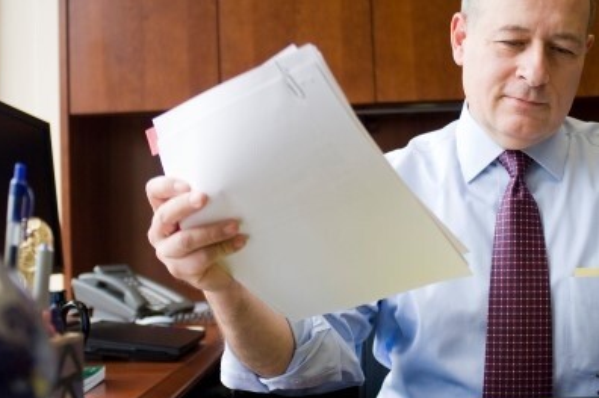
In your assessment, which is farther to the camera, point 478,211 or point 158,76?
point 158,76

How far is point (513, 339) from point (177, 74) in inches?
64.9

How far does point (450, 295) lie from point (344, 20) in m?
1.46

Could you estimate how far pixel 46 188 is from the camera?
1.61m

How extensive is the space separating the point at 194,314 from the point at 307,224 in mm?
1606

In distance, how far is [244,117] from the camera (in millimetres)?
707

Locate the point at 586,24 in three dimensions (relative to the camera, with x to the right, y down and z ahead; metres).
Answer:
(0.49, -0.30, 1.33)

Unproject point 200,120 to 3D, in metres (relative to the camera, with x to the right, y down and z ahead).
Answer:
(-0.09, -0.07, 0.72)

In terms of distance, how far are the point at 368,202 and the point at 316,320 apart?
0.46m

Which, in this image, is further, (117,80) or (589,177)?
(117,80)

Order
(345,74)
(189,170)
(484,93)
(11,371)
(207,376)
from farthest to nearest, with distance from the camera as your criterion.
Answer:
(345,74) → (207,376) → (484,93) → (189,170) → (11,371)

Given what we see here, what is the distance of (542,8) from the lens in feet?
4.23

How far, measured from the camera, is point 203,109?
27.9 inches

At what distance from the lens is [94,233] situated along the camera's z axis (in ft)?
9.41

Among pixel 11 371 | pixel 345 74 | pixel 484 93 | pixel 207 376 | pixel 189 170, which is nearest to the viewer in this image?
pixel 11 371

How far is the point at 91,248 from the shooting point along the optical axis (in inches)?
112

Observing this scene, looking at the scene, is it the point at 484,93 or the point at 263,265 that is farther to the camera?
the point at 484,93

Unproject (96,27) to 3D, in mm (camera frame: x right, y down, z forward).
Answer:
(-676, -569, 2600)

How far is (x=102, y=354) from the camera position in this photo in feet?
5.21

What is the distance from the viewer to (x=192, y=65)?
2.57 metres

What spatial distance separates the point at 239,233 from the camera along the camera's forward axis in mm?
832

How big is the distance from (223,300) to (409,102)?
168 centimetres

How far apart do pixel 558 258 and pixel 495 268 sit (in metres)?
0.12
